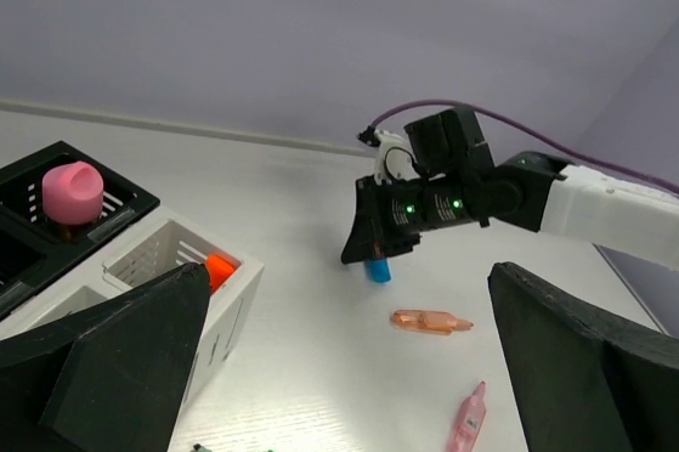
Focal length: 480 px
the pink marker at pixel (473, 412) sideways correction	12.4 cm right.
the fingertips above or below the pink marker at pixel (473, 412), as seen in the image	Above.
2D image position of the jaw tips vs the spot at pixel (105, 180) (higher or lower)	Lower.
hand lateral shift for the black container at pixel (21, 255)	24.6 cm left.
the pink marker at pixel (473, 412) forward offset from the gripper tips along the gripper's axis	8.2 cm.
